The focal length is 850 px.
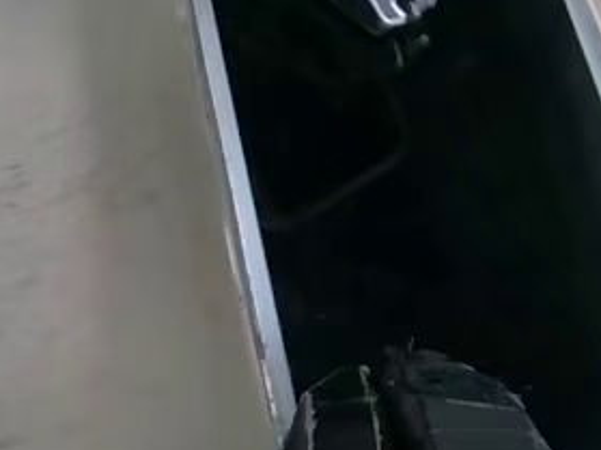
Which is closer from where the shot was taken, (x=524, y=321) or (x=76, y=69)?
(x=524, y=321)

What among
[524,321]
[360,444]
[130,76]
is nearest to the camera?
[360,444]

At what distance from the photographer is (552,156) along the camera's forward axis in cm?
11.3

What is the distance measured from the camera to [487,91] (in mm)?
117

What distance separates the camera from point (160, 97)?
0.128 metres

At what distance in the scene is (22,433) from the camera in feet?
0.370

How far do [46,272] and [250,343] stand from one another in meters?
0.032

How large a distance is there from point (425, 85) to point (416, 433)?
5.9 cm

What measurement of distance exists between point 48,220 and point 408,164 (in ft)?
0.171

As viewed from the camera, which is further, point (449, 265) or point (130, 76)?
point (130, 76)

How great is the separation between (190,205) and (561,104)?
2.05 inches

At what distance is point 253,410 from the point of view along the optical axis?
11.0 centimetres

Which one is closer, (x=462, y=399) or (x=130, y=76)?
(x=462, y=399)

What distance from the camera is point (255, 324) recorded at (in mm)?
108

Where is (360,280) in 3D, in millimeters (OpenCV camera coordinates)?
(8, 7, 108)

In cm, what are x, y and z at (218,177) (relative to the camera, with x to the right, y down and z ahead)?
(-1.1, -0.6, 11.9)

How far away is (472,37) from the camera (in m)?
0.120

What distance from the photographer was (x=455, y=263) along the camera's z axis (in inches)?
4.25

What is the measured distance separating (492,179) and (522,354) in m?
0.023

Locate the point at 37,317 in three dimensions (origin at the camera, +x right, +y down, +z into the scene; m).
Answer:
(-0.037, 0.013, 0.119)

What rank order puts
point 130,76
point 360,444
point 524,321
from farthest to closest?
point 130,76
point 524,321
point 360,444

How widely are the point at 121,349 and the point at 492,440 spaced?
0.201 ft

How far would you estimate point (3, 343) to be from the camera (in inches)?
4.65
